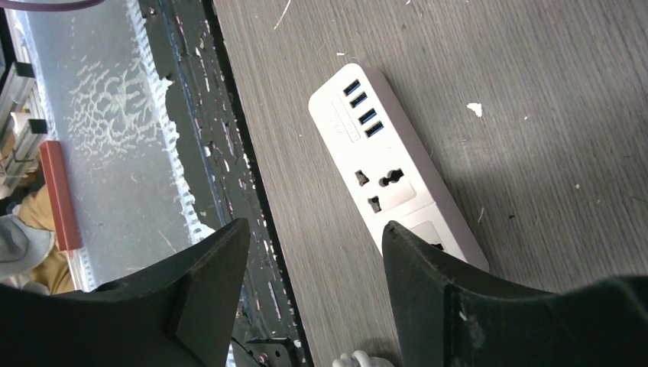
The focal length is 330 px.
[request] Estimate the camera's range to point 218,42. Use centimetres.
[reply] It's 33.0 centimeters away.
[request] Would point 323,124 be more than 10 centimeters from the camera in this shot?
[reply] Yes.
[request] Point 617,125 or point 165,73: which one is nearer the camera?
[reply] Point 617,125 is the nearer one.
